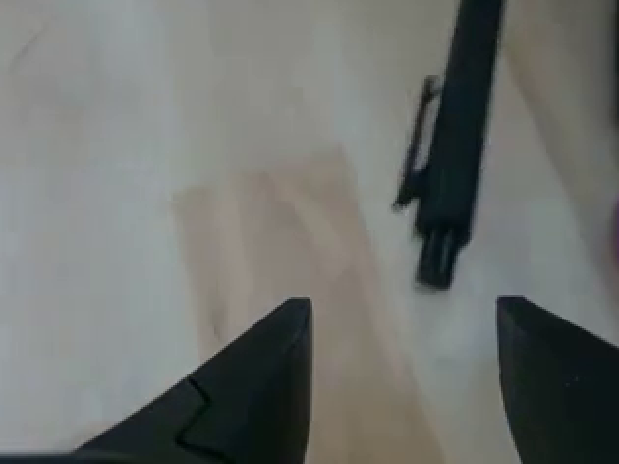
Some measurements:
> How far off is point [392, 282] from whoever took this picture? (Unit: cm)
14.0 cm
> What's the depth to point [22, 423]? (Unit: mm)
145 mm
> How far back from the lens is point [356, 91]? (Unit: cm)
15.4 cm
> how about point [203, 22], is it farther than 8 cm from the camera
Yep
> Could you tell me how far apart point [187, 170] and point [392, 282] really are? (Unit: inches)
2.2 in
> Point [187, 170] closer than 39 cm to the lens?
Yep
